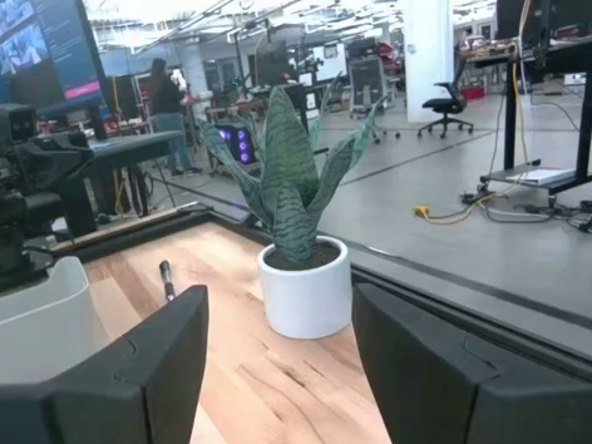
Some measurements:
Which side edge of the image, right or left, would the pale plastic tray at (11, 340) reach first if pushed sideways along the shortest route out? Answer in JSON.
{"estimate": "left"}

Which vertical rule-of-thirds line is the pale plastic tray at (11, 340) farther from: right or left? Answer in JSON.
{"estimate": "right"}

